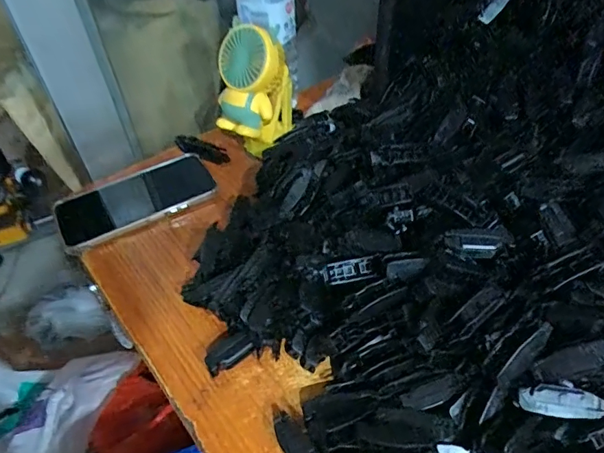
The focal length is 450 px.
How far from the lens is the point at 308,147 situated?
49.9 cm

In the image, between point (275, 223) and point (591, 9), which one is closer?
point (275, 223)

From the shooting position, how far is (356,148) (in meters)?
0.439

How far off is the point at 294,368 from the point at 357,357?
55mm

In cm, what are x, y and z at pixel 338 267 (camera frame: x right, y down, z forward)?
(2.7, 3.1, 34.1)

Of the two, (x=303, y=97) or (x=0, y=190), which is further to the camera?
(x=0, y=190)

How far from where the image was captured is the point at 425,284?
314mm

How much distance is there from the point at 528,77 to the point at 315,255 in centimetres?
33.2

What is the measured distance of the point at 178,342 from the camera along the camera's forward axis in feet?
1.242

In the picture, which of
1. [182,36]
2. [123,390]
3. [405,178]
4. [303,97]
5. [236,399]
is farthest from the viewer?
[123,390]

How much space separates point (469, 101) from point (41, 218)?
44.80 inches

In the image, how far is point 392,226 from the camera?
35.5cm

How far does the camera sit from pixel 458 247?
32.3cm

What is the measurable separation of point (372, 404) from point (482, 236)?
0.472ft

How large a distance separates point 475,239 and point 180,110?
2.050ft

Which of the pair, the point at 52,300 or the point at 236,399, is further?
the point at 52,300

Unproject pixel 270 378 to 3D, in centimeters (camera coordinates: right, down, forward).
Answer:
(-2.5, 11.9, 35.1)

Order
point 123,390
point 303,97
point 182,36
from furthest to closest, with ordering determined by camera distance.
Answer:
point 123,390 → point 182,36 → point 303,97

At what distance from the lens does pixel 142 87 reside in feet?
2.336

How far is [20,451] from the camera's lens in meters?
0.778

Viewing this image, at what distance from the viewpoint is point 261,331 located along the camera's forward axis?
1.156ft

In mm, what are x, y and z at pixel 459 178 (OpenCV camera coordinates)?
(135, -41, 384)

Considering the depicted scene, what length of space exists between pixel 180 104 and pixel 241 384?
57.7cm
